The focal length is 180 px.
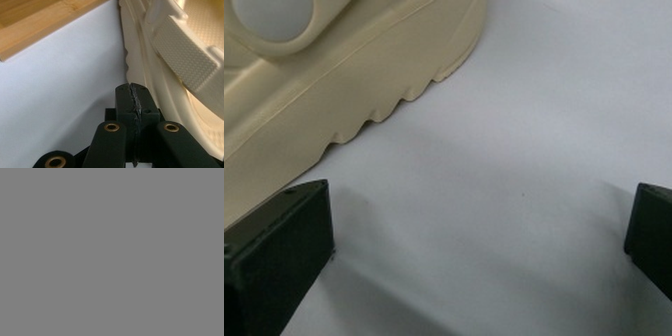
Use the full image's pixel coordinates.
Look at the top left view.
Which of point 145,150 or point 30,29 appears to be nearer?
point 145,150

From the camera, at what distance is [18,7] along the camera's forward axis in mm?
167

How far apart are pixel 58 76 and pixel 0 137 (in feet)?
0.19

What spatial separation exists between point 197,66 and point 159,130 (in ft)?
0.11

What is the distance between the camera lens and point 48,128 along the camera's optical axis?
4.74 inches

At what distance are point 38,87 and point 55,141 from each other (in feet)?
0.14

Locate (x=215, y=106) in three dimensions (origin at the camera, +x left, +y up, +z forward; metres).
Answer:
(-0.047, -0.010, 0.081)

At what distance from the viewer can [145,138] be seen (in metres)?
0.08

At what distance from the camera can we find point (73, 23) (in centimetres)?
17.2

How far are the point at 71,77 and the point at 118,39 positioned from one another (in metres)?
0.06

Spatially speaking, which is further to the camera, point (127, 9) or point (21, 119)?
point (127, 9)

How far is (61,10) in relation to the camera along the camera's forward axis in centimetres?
16.8

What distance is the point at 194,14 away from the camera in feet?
0.69

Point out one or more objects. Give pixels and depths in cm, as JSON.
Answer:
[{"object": "textured heel strap", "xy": [182, 54], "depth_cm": 8.5}]

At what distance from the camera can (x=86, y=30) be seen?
0.17 metres

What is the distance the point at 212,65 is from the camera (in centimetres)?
7.5

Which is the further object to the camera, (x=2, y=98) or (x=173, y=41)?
(x=2, y=98)

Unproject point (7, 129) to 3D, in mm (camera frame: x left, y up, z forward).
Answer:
(68, -30, 116)
